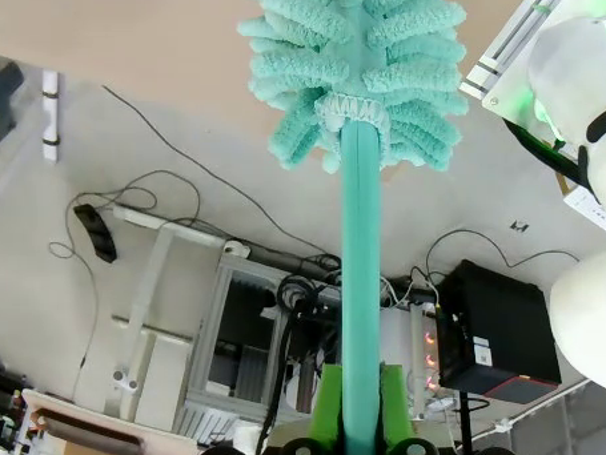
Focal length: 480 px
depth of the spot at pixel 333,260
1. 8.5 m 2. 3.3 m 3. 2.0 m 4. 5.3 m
3.

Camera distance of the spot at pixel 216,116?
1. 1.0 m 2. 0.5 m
2.

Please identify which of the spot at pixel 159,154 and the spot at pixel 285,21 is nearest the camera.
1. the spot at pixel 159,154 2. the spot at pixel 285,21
2.

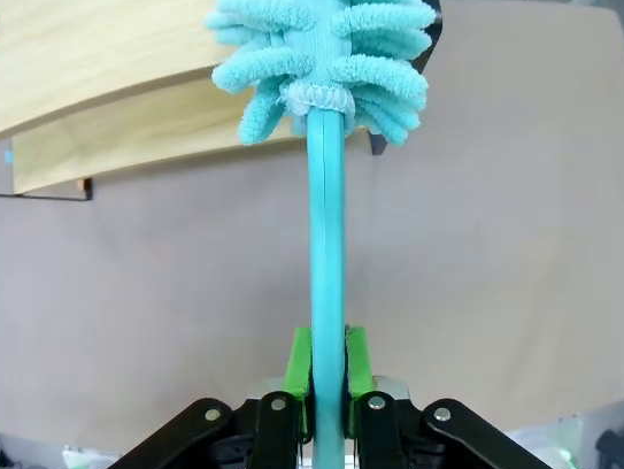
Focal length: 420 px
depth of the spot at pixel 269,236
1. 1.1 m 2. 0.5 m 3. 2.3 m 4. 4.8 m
2.

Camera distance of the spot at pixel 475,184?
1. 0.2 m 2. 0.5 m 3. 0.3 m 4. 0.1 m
2.

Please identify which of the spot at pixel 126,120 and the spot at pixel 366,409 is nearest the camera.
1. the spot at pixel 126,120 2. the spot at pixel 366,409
2.

